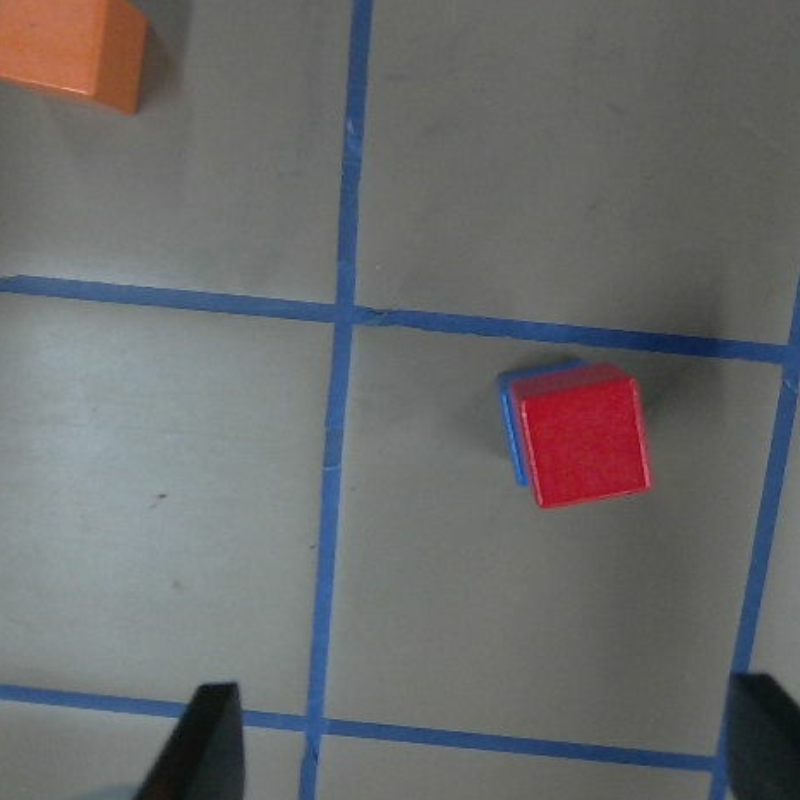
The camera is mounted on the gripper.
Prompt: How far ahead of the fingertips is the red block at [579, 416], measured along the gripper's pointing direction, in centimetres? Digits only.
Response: 17.5

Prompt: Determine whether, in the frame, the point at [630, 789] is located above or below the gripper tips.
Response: below

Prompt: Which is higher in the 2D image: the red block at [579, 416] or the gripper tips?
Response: the red block at [579, 416]

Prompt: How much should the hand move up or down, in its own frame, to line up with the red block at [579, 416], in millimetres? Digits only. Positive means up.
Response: 35

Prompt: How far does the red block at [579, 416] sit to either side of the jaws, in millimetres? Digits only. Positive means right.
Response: 53

